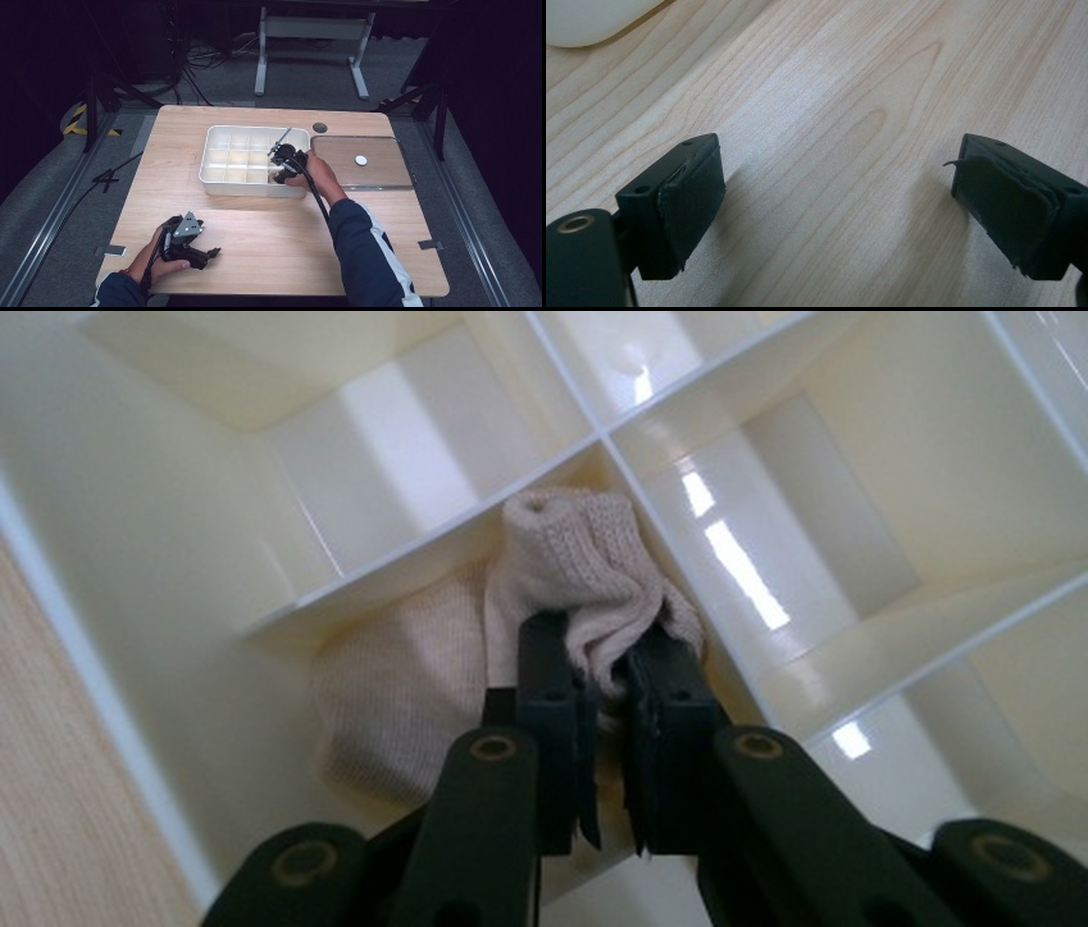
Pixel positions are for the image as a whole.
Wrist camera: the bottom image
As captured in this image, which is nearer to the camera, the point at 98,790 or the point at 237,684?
the point at 237,684

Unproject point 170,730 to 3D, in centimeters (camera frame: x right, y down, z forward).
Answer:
(-4.1, 1.2, 6.1)

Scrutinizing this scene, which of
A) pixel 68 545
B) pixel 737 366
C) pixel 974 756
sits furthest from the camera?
pixel 974 756

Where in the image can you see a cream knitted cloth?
(566, 586)

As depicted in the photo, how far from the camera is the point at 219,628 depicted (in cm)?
8.2

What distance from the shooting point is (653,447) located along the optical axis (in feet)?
0.366

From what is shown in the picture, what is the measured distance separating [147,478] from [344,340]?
57mm

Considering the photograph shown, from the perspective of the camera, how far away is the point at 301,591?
122mm

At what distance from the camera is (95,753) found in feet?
0.433

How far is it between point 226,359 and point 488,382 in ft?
0.184

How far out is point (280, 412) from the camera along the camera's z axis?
13.2cm

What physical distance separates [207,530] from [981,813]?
0.173 m

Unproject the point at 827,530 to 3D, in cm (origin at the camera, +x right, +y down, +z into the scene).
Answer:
(6.8, -2.1, 13.3)

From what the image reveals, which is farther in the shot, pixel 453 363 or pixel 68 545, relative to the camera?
pixel 453 363

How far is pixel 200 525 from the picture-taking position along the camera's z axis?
0.093m

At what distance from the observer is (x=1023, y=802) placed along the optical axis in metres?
0.128

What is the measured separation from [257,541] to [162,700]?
59 mm

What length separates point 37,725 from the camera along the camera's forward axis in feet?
0.434
